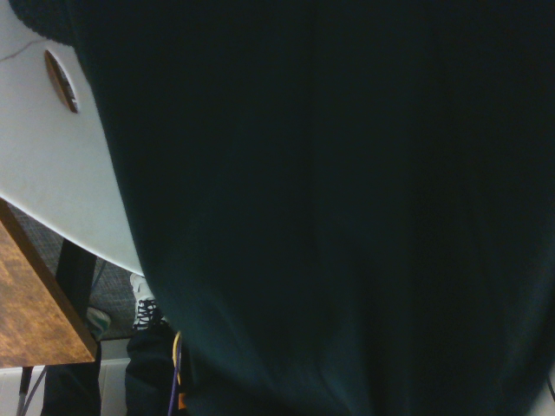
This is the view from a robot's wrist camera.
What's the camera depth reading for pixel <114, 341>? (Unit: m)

It's 1.6 metres away.

